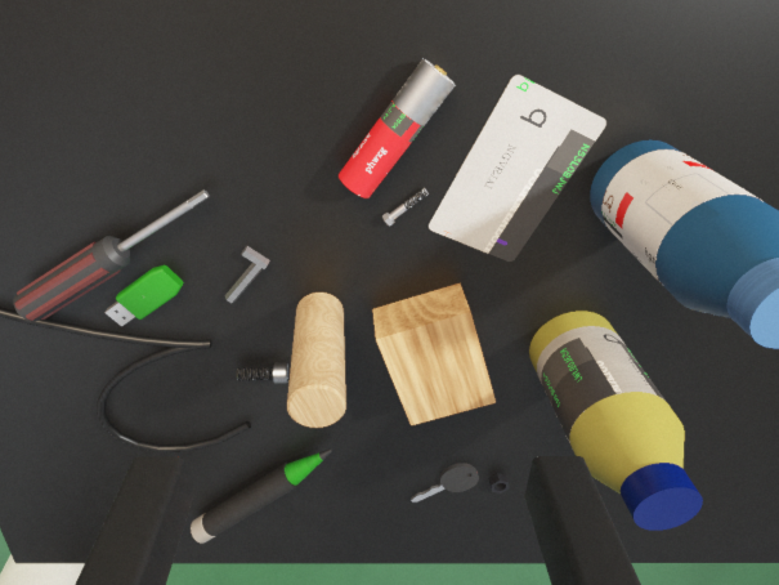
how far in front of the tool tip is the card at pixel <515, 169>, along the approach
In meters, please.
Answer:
0.18 meters
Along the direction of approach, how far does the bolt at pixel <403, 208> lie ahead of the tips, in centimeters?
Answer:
18 centimeters
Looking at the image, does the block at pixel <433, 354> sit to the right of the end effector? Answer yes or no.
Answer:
Yes
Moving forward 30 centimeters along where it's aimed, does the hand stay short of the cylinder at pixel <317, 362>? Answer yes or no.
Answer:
No
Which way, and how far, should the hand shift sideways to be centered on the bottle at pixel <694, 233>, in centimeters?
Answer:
Right by 13 centimeters
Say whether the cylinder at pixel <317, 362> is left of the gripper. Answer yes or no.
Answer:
Yes
